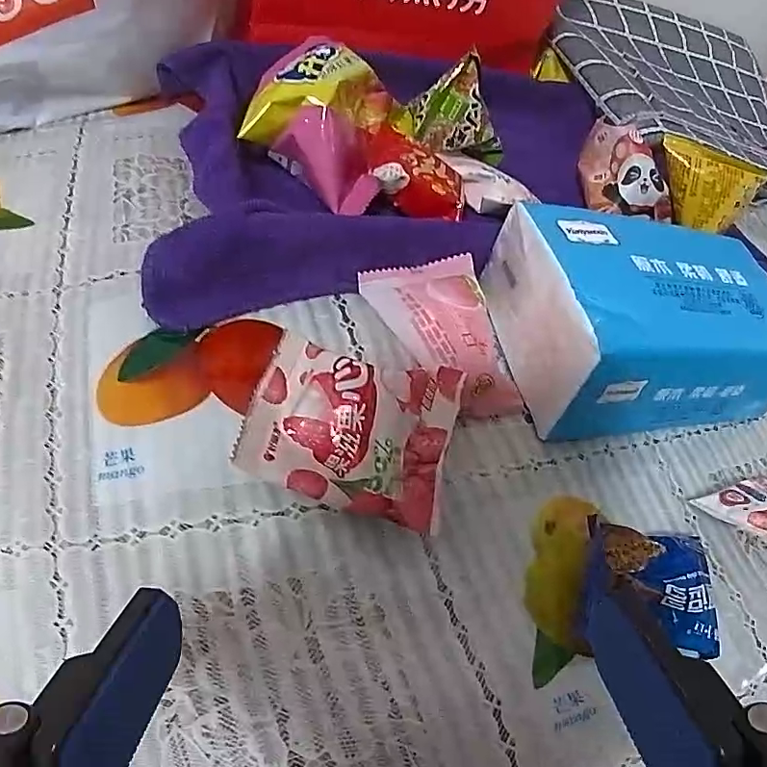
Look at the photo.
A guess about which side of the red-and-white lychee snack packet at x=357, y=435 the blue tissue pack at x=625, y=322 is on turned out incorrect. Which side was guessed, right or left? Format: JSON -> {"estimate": "left"}
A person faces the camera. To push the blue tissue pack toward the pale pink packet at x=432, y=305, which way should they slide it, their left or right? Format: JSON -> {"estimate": "right"}
